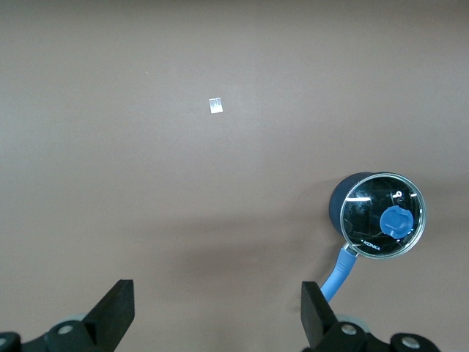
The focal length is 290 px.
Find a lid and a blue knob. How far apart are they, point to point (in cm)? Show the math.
Lid: pixel (383, 213), depth ~ 50.3 cm
Blue knob: pixel (396, 221), depth ~ 50.8 cm
Difference in the image plane ~ 3.1 cm
Depth difference = 50.8 - 50.3 = 0.5 cm
Straight-line distance = sqrt(difference in the image plane**2 + depth difference**2) = sqrt(3.1**2 + 0.5**2) = 3.1 cm
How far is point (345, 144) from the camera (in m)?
0.616
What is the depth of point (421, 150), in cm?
62.0
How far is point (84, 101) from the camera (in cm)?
59.6
